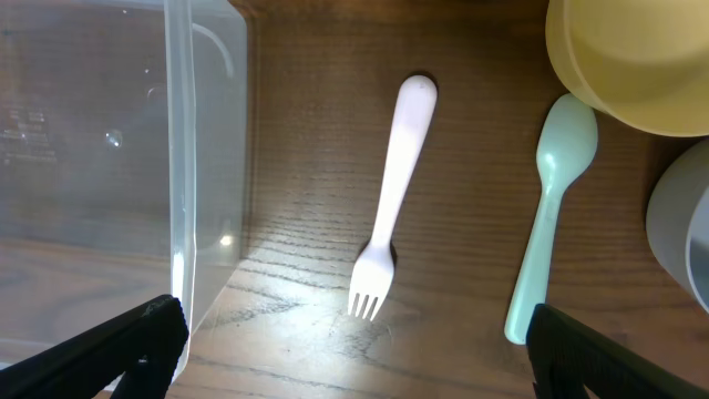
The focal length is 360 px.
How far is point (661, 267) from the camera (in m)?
0.222
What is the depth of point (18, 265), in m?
0.252
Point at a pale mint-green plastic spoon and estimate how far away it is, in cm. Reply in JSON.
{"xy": [569, 131], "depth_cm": 20.2}
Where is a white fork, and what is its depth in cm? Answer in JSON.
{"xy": [372, 273], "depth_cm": 22.6}
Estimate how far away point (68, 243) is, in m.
0.245
